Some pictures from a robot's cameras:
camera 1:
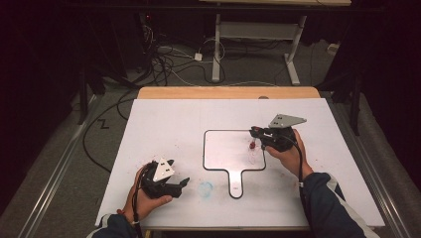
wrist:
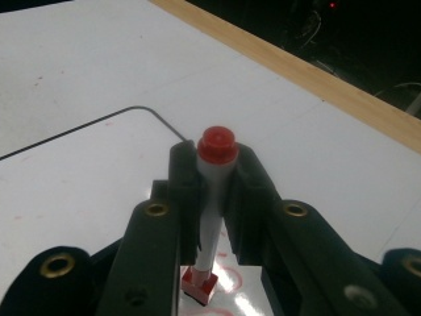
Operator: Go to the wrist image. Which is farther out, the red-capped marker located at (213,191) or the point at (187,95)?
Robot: point at (187,95)
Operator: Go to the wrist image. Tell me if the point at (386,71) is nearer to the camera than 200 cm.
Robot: Yes.
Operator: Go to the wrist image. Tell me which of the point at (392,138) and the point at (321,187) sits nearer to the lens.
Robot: point at (321,187)
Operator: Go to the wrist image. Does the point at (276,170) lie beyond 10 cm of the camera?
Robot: Yes.
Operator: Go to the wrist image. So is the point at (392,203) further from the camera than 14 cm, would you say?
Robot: Yes.
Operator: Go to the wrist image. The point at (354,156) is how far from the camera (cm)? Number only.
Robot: 26.8
